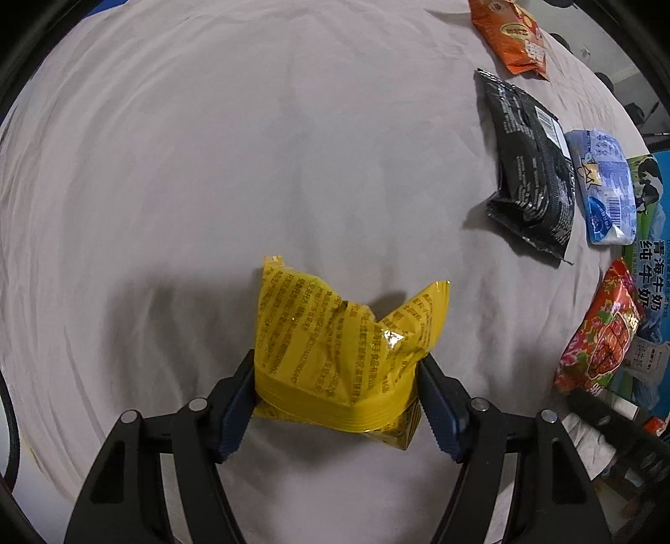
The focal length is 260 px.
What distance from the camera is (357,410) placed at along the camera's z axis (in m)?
0.07

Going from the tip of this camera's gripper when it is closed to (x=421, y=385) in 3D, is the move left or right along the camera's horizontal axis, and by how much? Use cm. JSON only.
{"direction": "right", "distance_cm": 3.3}

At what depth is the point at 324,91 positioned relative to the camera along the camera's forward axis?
9.0 cm

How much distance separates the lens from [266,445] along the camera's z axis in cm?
10.7

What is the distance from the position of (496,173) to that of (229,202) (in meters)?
0.12

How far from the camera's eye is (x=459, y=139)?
9.5 centimetres

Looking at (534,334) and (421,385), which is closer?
(421,385)

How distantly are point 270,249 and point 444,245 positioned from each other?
71 millimetres

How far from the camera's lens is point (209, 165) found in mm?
90

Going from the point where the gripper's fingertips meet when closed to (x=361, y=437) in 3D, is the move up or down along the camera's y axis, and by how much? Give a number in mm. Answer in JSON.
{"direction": "down", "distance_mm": 41}

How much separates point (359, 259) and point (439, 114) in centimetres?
8.0

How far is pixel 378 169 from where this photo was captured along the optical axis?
3.73 inches

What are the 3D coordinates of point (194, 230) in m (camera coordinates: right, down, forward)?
(-0.059, -0.022, 0.092)

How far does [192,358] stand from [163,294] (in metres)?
0.03

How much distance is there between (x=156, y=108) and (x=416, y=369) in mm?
179

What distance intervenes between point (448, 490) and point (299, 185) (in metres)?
0.21

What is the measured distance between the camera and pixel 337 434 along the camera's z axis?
0.359ft

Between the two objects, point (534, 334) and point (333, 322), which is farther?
point (534, 334)

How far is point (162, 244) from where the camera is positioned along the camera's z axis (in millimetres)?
91

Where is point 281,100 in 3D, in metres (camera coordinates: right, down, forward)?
(-0.025, -0.081, 0.089)

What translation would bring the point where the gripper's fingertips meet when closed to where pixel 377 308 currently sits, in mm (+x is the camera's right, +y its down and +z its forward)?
(16, -25, -28)

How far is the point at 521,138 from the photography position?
0.09m

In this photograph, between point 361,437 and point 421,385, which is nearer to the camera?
point 421,385

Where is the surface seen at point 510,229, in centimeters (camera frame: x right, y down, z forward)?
(8.4, -2.7, 10.2)

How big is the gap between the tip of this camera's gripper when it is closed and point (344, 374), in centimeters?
5.4
